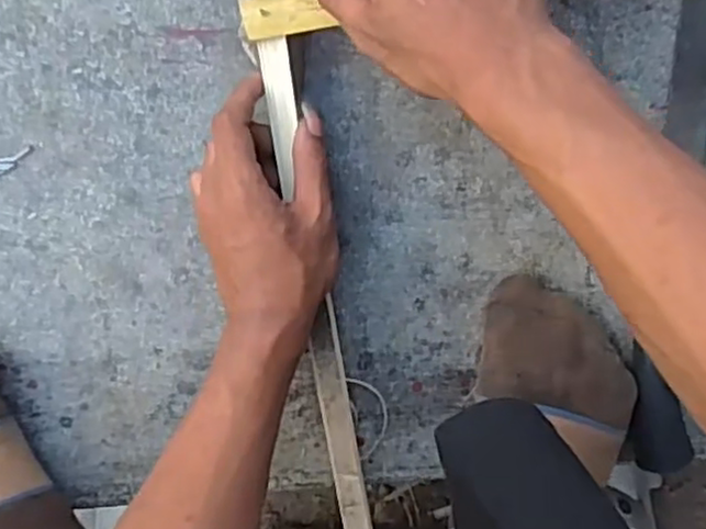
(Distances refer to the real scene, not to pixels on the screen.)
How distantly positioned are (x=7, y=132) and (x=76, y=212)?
0.06 meters

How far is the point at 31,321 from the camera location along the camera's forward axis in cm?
48.0

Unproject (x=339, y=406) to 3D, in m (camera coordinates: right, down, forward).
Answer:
(-0.007, 0.088, 0.466)

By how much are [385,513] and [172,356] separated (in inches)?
15.79

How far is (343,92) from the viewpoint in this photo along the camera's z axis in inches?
17.72

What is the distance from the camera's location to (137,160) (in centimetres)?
46.1

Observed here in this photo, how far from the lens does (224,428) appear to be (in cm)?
36.5

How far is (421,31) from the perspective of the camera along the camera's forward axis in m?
0.34

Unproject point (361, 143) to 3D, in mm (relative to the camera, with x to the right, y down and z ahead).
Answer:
(6, -74, 455)

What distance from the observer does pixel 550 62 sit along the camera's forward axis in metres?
0.32

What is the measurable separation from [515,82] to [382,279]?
0.592 ft

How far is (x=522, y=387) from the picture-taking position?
43.9cm

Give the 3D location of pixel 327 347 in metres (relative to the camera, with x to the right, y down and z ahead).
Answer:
(-0.014, 0.051, 0.460)

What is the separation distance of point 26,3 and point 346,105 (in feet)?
0.64

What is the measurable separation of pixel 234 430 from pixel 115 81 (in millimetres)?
226

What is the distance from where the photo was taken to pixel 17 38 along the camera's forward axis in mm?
451

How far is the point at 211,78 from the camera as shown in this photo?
17.82 inches
